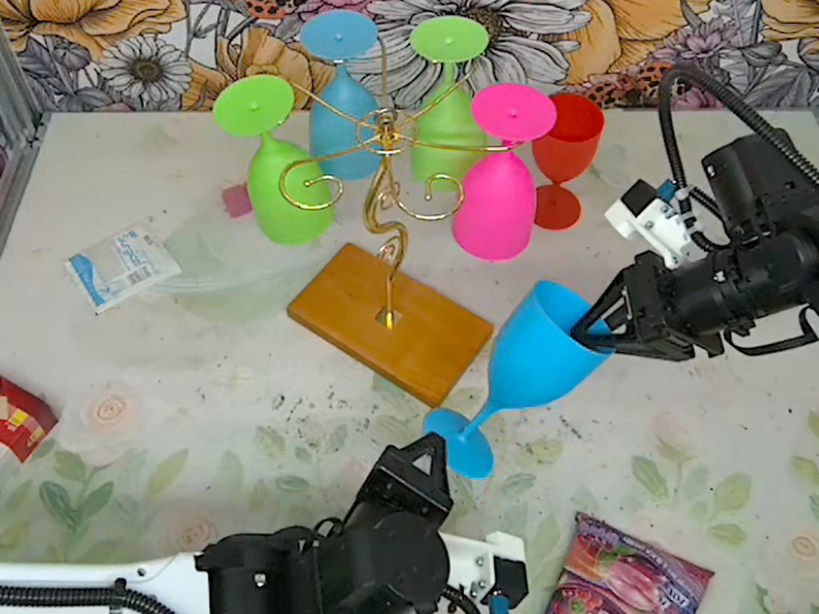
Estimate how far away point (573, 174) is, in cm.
107.1
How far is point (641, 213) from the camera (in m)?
0.728
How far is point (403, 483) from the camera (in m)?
0.646
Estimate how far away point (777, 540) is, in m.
0.868
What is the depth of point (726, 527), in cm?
87.8
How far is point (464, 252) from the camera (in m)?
0.871
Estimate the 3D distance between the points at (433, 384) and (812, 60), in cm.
73.1
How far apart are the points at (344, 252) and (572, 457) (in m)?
0.362
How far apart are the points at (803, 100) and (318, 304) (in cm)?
79.0
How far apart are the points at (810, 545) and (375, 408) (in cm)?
46.2
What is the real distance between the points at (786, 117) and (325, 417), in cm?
80.7
